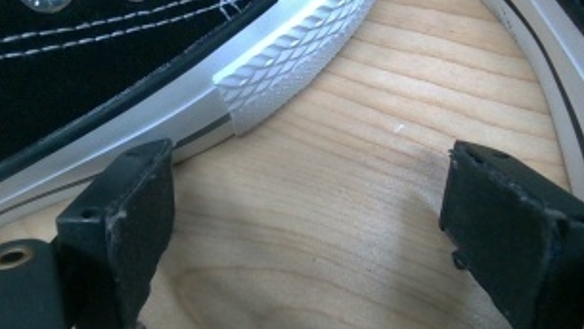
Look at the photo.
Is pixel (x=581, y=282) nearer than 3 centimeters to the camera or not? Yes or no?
No.
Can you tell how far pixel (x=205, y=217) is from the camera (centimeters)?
12.7
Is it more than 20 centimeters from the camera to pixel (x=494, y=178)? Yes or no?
No.
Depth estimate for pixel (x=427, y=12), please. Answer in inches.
5.7
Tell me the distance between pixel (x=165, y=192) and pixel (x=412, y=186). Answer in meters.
0.073
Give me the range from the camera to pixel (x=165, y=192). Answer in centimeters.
8.8
